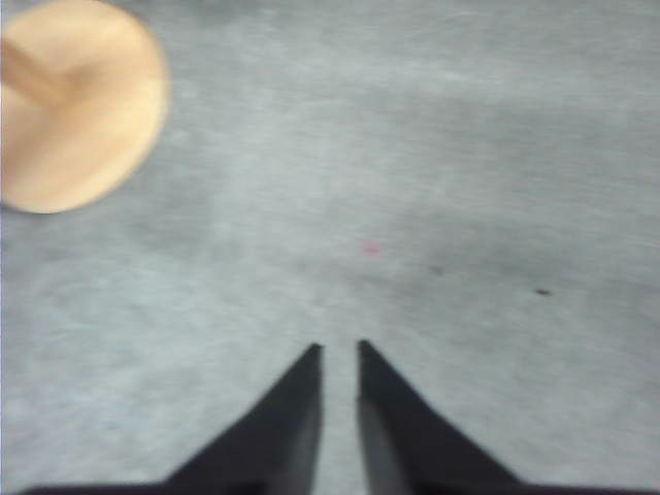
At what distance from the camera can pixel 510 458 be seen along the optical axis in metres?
0.23

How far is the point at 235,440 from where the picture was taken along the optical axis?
0.08 m

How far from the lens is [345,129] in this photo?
0.28 metres

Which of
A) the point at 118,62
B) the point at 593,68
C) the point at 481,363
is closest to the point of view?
the point at 481,363

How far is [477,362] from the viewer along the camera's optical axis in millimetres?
237

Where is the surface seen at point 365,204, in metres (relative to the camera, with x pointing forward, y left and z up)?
(0.265, -0.015, 0.024)

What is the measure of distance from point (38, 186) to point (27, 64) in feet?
0.24

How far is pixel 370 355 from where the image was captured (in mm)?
116

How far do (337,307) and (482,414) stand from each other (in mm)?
90

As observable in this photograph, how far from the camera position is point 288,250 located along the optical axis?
26.8 cm

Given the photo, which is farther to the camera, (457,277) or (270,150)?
(270,150)

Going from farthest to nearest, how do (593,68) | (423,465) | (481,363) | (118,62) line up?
(118,62) → (593,68) → (481,363) → (423,465)

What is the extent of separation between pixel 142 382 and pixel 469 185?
21.4 cm

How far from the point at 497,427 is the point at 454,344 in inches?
1.71

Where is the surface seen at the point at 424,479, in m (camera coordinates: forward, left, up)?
(0.068, -0.012, -0.034)

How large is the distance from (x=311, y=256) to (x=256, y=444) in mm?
190

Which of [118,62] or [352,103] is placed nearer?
[352,103]

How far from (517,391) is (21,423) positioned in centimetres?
28.0

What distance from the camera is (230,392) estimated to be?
0.26 meters

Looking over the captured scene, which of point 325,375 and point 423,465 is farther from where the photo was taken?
point 325,375

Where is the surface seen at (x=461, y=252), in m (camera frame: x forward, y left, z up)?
(0.250, -0.066, -0.003)

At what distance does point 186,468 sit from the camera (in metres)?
0.07

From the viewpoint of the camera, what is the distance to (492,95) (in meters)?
0.27
